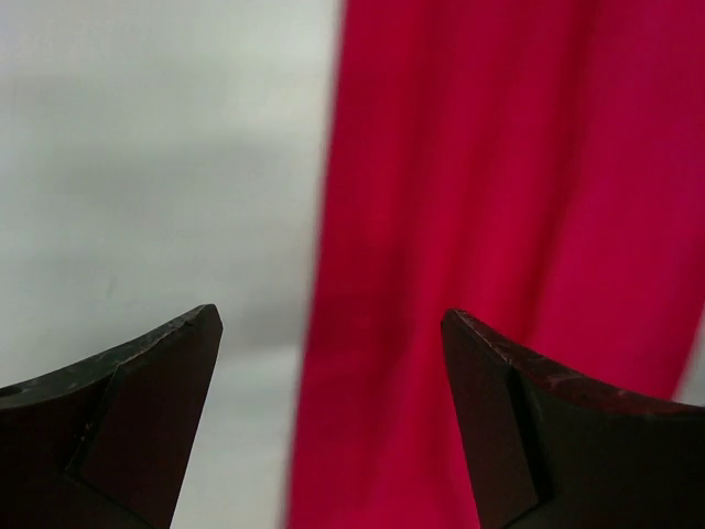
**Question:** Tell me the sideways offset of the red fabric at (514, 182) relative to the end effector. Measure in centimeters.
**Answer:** Something like 7.6 cm right.

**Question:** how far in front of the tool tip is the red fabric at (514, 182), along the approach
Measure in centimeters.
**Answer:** I'd say 6.1 cm.

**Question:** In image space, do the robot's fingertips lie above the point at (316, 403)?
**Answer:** Yes.

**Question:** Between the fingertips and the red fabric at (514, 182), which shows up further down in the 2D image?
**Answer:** In the 2D image, the fingertips appear further down.

